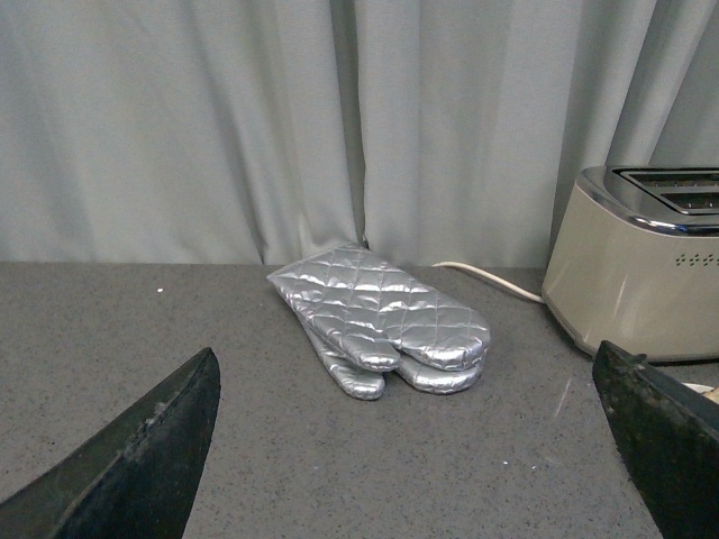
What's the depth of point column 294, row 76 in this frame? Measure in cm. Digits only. 51.2
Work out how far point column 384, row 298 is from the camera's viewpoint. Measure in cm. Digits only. 54.4
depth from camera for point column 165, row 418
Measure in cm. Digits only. 7.5
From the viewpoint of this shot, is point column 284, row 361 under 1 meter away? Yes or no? yes
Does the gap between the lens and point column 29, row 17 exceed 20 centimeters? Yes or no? yes
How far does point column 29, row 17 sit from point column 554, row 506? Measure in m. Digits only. 0.713
